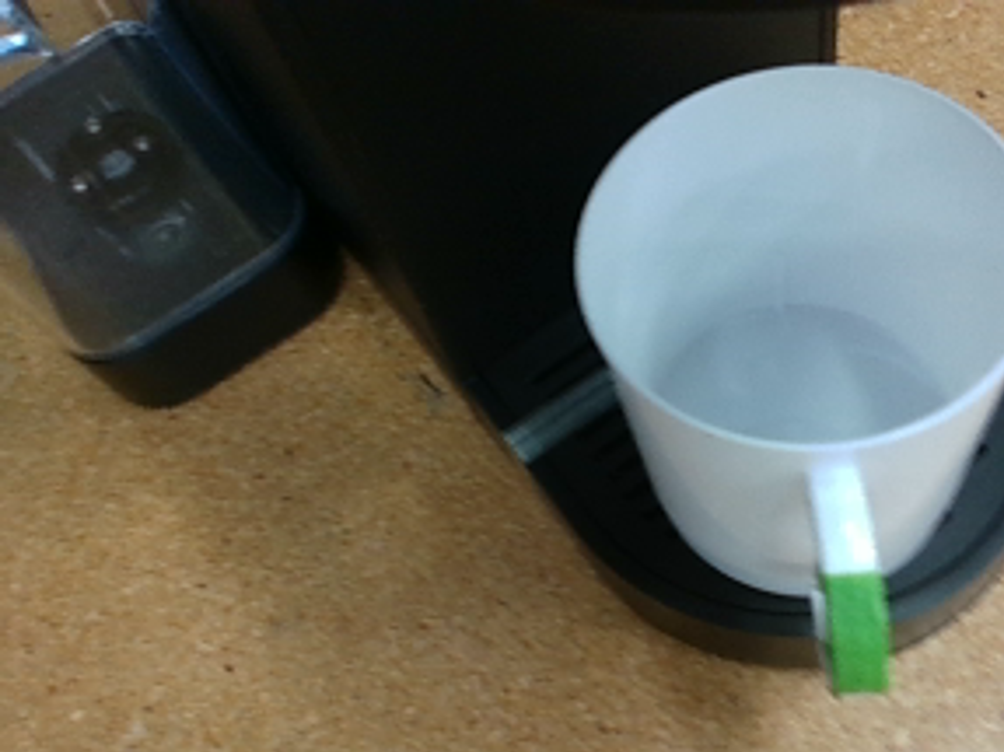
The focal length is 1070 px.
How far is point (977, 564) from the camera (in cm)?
22.8
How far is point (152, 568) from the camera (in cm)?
29.0
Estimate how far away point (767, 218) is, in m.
0.218
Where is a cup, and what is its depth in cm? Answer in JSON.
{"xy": [813, 257], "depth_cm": 22.8}
